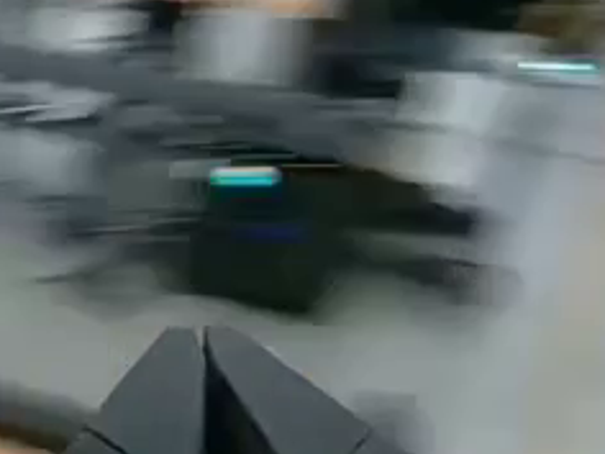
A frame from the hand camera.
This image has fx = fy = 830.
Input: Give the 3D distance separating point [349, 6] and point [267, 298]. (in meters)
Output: around 0.95 m
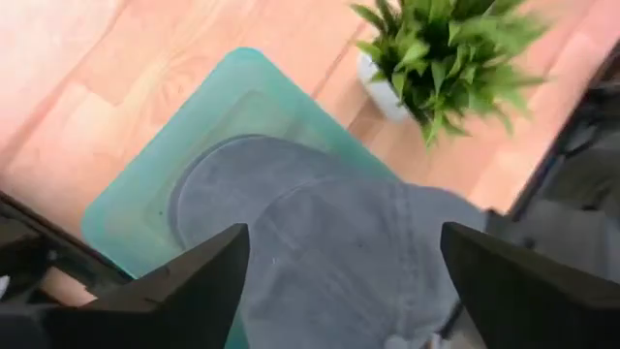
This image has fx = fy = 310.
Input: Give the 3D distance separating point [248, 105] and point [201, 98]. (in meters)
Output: around 0.04 m
